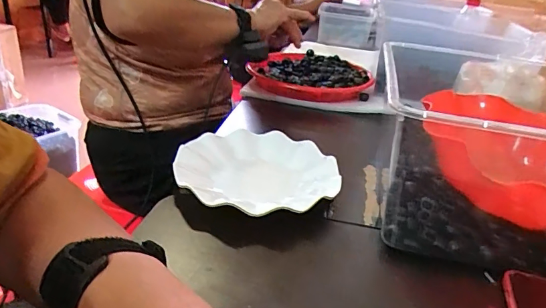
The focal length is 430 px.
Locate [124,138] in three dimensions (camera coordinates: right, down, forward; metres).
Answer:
(-0.281, -0.030, 0.821)

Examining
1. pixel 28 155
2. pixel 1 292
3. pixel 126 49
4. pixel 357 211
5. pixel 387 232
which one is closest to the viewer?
pixel 28 155

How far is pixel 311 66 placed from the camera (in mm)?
842

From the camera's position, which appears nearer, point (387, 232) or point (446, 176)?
point (387, 232)

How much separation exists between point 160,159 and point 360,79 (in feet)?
1.30

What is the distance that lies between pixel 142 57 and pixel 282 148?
37.5 centimetres

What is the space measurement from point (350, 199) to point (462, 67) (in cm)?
36.1

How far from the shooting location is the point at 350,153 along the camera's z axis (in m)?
0.70

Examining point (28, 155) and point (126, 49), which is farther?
point (126, 49)

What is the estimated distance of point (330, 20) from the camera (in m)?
1.39

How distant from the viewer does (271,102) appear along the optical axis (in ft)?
2.50

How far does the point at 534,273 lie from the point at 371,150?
0.33 meters

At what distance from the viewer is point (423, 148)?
540 mm

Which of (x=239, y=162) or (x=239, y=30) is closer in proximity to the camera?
(x=239, y=162)

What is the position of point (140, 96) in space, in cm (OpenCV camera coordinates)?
(-24.3, -10.6, 79.5)

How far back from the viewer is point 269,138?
57.1 cm

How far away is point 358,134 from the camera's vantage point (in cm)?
70.3

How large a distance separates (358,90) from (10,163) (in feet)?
1.91

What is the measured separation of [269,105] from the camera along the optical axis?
76.3cm

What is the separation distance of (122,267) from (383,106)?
1.926 ft

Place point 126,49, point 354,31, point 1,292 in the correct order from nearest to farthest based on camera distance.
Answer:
point 1,292
point 126,49
point 354,31

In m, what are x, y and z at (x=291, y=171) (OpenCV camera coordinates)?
(0.022, 0.022, 0.527)

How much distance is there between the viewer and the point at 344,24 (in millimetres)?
1333
